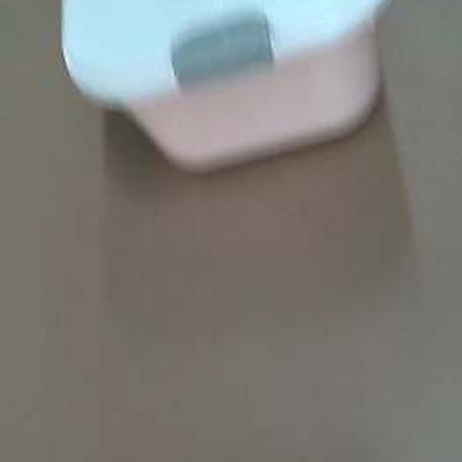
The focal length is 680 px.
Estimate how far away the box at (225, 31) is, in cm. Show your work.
Physical span ≈ 22.3 cm
Edge pixels: (64, 31), (373, 31)
Span in the image = 373 - 64 = 309 px
Distance from the camera = focal length × physical span / span in the image = 680 × 22.3 / 309 = 49.1 cm
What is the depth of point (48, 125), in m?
0.684
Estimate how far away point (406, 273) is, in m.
0.505
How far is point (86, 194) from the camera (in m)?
0.635
